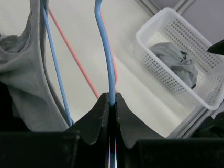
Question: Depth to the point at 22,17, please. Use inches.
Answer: About 25.0 inches.

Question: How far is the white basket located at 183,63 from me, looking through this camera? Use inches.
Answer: About 27.1 inches.

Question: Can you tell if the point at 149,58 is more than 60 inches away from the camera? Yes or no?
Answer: No.

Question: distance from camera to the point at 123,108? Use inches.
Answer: About 4.3 inches.

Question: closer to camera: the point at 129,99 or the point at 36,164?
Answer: The point at 36,164.

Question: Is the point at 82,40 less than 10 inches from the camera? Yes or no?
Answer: No.

